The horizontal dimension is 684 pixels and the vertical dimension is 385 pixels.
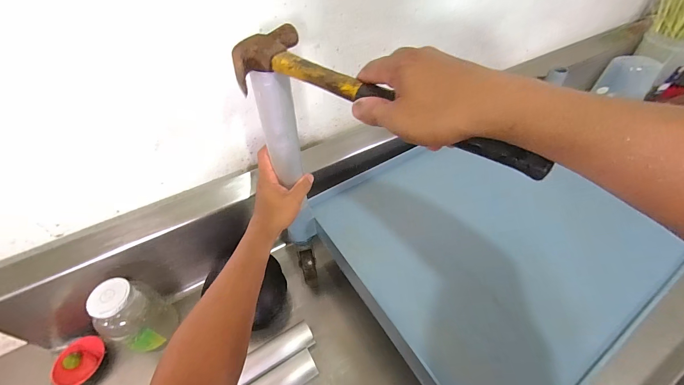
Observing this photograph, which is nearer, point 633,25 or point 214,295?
point 214,295

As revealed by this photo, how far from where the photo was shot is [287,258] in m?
0.727

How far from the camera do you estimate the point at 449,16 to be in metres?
0.802

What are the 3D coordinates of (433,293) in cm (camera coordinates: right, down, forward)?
(15.5, 17.1, 50.2)

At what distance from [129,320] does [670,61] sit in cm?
181.7

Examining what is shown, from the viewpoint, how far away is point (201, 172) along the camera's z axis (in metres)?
0.581

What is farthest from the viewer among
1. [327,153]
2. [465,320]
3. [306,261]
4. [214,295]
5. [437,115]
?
[327,153]

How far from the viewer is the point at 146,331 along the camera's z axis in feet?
1.791

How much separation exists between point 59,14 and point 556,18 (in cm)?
121.9

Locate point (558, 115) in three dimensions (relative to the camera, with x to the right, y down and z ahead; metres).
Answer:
(0.136, -0.048, 0.186)

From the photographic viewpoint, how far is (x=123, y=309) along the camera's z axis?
0.515 m

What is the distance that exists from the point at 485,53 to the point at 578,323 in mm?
744

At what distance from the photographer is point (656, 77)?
1046 mm

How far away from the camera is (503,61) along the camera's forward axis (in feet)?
2.975

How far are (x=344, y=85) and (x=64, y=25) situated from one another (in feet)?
1.521

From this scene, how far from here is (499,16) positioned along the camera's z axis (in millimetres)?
845

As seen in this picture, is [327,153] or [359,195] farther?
[327,153]

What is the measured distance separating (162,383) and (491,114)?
0.377 meters

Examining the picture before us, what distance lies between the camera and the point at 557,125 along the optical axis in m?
0.187

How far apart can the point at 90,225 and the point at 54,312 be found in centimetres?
20.4

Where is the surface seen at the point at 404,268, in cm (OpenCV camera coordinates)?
(11.5, 14.0, 54.1)

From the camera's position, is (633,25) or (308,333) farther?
(633,25)

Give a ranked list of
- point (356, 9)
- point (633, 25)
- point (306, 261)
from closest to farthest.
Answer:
point (356, 9), point (306, 261), point (633, 25)
